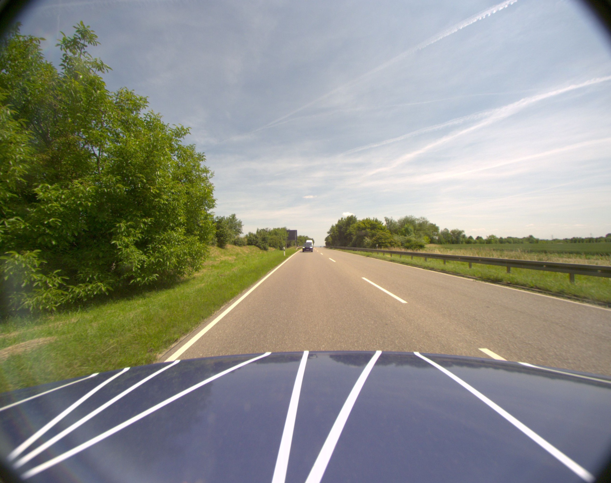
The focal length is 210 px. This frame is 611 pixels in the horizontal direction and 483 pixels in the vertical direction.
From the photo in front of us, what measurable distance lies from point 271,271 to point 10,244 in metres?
8.95

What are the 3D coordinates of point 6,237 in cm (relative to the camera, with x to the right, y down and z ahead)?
(-644, -14, 460)

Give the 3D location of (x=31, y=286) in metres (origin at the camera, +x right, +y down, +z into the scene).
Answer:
(-5.95, 0.91, 4.64)

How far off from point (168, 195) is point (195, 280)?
5304 millimetres

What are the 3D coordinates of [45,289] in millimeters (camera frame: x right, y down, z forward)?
(-5858, 1010, 4810)

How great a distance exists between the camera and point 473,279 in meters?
8.57

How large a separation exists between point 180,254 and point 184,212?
1.63m

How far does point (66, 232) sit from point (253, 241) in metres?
29.8

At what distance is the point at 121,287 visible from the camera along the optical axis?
680 cm

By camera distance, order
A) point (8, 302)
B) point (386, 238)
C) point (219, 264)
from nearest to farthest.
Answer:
1. point (8, 302)
2. point (219, 264)
3. point (386, 238)

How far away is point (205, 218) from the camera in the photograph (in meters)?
9.22

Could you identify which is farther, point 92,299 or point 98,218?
point 98,218

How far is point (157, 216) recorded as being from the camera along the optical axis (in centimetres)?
673

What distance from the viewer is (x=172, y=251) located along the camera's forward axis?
682 cm

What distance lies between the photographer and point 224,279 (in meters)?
10.1

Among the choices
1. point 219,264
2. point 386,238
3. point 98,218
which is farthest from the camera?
point 386,238

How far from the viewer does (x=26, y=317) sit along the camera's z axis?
4.98 m

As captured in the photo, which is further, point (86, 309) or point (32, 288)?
point (86, 309)

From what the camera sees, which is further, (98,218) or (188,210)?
(188,210)

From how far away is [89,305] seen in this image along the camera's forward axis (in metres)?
6.17

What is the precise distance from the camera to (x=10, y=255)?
16.1 feet

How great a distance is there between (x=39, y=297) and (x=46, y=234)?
1.58 metres

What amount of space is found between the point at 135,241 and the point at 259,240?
29193 mm
